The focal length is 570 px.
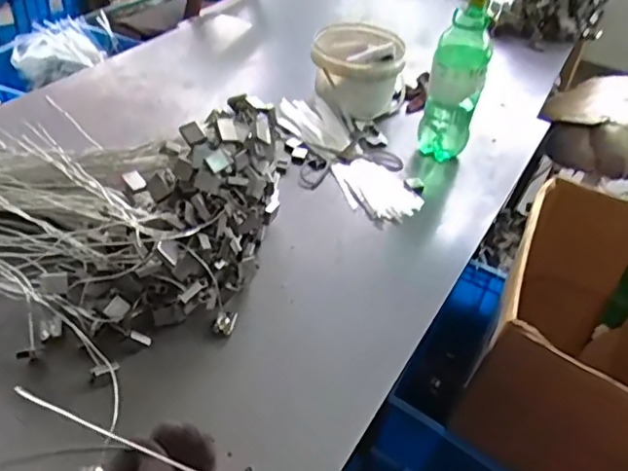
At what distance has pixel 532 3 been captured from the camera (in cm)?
210.0

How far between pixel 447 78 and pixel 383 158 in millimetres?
204

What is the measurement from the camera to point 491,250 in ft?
5.221

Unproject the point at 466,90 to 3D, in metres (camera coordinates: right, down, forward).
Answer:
(0.301, -0.285, 1.119)

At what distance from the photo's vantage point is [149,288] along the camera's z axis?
2.491 feet

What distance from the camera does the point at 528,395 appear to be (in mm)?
908

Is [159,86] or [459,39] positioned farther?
[159,86]

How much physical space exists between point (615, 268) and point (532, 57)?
1.012 m

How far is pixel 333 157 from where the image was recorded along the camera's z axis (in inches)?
46.39

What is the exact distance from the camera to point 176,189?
31.62 inches

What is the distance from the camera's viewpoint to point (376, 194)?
3.513 feet

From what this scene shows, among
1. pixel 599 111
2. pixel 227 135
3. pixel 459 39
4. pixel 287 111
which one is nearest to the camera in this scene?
pixel 227 135

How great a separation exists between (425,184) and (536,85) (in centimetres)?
111.0

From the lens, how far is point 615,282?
1.222m

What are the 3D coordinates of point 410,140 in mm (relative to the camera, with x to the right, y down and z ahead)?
(211, -208, 1247)

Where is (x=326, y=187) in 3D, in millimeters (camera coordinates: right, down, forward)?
(24, -92, 1086)

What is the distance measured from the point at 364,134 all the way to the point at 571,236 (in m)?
0.484

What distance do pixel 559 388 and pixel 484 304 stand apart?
610 mm

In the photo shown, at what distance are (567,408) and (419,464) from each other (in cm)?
40.9

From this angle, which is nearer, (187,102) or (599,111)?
(187,102)

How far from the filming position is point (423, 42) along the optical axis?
1.804m

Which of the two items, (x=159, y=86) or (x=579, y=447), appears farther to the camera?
(x=159, y=86)

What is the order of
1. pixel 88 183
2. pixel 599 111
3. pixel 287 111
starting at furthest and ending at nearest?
pixel 599 111 → pixel 287 111 → pixel 88 183
